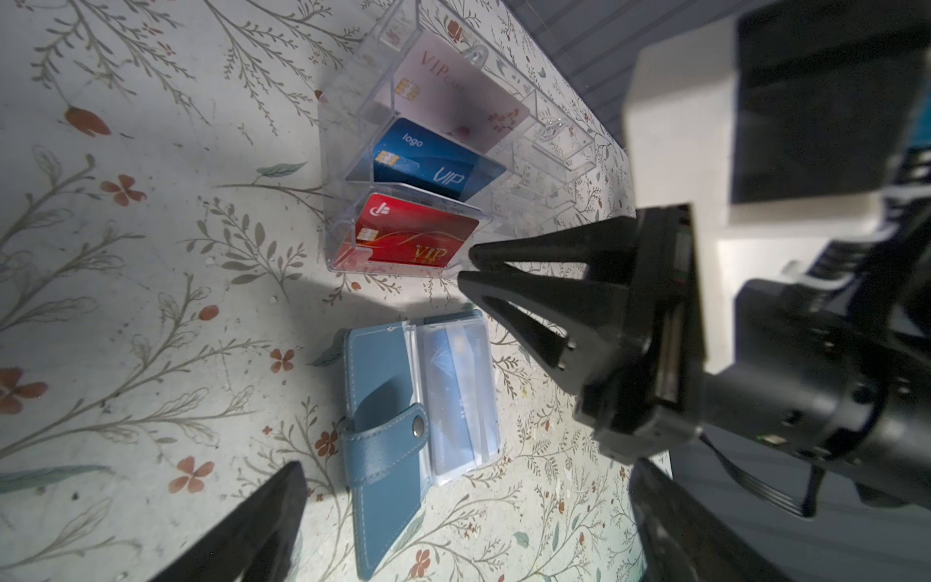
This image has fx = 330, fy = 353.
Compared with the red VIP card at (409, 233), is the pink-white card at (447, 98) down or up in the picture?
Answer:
up
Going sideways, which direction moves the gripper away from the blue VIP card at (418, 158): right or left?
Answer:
right
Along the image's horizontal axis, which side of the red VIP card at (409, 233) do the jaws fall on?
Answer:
right
